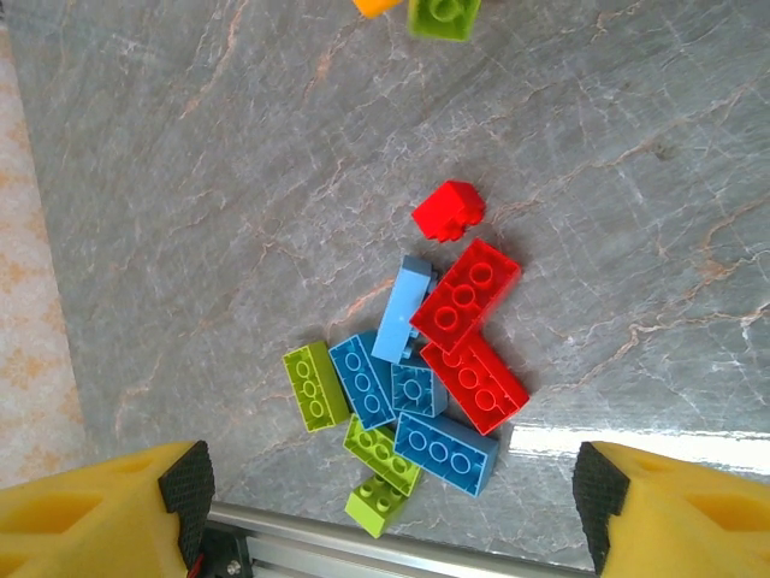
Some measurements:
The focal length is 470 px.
**Would the claim 'the lime green brick at [308, 366] sits to the left of the blue lego at [445, 448] from the camera's view' be a mistake? Answer in JSON.**
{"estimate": "no"}

**Which side of the blue lego at [445, 448], left or right in the camera view, faces away from the lime green brick at [308, 366]? Answer in JSON.**
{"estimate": "right"}

